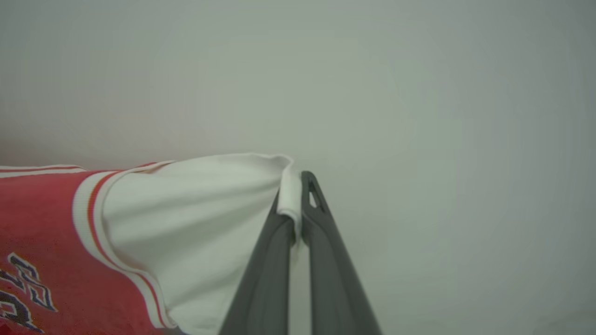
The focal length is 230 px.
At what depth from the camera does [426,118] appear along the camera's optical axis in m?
0.202

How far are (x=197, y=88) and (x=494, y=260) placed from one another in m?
0.385

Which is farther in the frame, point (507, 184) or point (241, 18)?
point (507, 184)

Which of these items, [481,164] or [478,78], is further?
[481,164]

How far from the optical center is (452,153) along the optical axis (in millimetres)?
215

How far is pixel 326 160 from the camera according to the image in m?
0.229

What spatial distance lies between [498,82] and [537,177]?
4.51 inches

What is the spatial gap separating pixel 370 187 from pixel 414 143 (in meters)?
0.061

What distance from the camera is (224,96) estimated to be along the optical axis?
0.668ft

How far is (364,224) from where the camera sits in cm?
26.2

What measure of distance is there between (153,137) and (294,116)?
0.144 metres

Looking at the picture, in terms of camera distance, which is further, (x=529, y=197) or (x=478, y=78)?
(x=529, y=197)

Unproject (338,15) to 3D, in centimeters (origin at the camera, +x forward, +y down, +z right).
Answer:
(17.5, -11.6, 3.2)

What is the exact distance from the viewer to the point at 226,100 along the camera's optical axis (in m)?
0.205

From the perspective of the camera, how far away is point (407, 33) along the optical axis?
0.583 ft

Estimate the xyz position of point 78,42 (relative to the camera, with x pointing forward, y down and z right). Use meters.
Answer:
(0.191, -0.108, -0.192)

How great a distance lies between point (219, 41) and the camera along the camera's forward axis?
0.186 metres

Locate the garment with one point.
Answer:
(41, 242)
